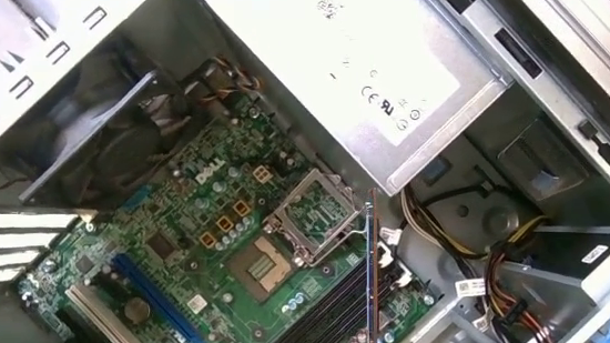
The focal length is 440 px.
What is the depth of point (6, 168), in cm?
21.0
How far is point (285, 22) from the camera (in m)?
0.205
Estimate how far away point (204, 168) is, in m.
0.349
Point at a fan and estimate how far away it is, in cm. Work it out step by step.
Position in the image: (94, 140)
Edge pixels: (28, 203), (162, 75)
Size in pixels = √((162 - 28)² + (203 - 75)²) = 185 px
True size ≈ 9.0 cm
Distance from the camera = focal length × true size / size in pixels = 440 × 9.0 / 185 = 21.4 cm
